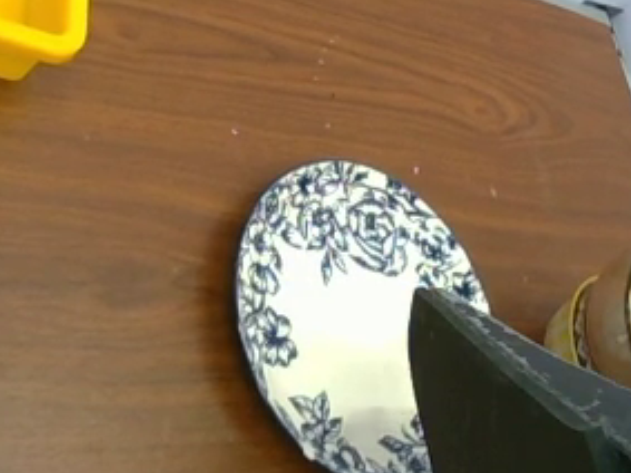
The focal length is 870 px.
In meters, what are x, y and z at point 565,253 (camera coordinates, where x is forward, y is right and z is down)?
(0.763, 0.206, 0.012)

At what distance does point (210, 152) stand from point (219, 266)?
77 millimetres

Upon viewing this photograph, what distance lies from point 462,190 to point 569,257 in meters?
0.12

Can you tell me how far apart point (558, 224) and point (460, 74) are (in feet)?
0.50

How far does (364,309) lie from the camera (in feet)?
1.92

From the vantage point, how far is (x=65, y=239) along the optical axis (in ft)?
1.55

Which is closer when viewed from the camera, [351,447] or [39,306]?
[39,306]

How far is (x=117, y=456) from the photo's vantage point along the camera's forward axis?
0.45 m

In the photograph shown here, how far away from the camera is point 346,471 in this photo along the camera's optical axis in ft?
1.69

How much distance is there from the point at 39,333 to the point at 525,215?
0.44 meters

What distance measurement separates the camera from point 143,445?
1.519ft

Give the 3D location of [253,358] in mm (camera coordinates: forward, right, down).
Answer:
(501, -37, 68)

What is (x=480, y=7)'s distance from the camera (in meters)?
0.82

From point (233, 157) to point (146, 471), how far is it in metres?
0.21

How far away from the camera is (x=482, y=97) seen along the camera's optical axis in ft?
2.53

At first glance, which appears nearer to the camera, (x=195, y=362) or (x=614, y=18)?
(x=195, y=362)

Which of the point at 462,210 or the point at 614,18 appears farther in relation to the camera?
the point at 614,18

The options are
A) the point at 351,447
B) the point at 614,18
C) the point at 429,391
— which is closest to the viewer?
the point at 429,391

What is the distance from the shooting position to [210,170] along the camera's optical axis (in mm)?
555

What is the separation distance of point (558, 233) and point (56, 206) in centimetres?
45.6

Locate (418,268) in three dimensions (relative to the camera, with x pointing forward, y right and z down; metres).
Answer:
(0.627, 0.070, 0.022)

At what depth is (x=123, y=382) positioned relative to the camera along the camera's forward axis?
468mm

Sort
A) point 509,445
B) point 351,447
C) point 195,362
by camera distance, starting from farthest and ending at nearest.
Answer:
1. point 351,447
2. point 195,362
3. point 509,445
